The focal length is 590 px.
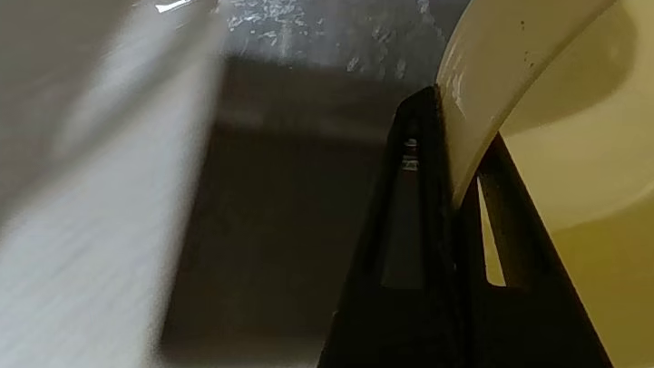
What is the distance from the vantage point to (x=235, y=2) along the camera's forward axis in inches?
15.81

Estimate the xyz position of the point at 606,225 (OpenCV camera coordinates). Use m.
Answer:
(0.089, 0.013, 0.181)

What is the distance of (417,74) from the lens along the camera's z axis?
18.11 inches

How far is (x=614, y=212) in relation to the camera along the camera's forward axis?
181 millimetres

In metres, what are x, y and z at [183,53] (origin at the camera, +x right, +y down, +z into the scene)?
(-0.095, -0.088, 0.399)

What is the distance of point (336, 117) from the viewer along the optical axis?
1.496ft

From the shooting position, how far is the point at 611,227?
0.18m

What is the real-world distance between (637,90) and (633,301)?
2.46 inches

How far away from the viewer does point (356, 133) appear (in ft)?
1.53

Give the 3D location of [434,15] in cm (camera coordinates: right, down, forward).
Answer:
(8.4, -13.0, 44.2)

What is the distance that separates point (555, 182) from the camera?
17.5 centimetres

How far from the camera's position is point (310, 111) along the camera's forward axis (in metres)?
0.45

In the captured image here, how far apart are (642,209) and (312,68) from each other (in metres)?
0.29

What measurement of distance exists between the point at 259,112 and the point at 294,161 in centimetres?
4.4

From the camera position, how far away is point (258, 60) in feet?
1.38

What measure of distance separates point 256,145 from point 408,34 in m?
0.14
